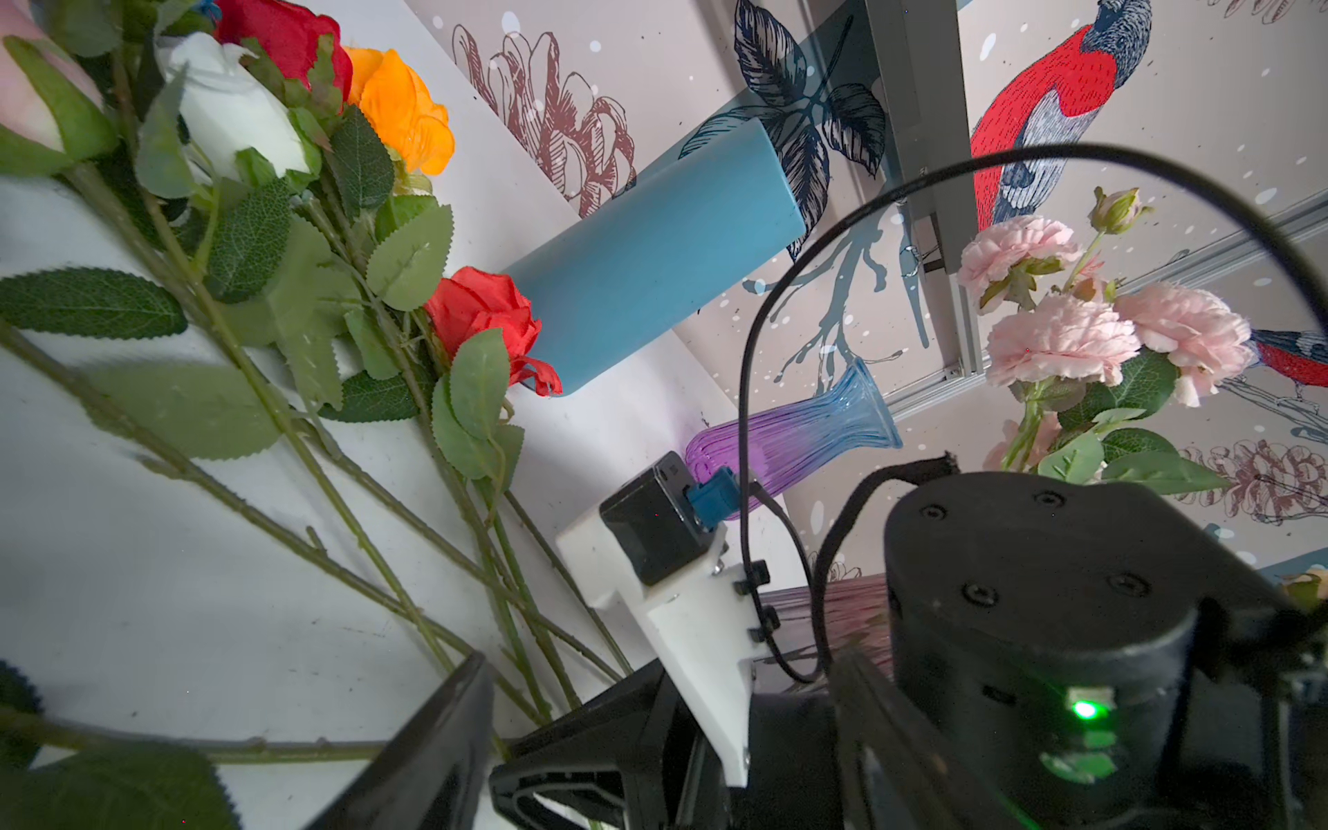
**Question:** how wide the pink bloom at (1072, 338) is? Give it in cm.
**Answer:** 4.8cm

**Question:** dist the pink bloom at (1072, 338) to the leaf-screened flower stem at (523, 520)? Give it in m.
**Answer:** 0.344m

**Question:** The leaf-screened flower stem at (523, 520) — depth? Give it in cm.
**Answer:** 28.1cm

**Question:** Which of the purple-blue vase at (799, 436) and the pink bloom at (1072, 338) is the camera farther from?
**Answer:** the purple-blue vase

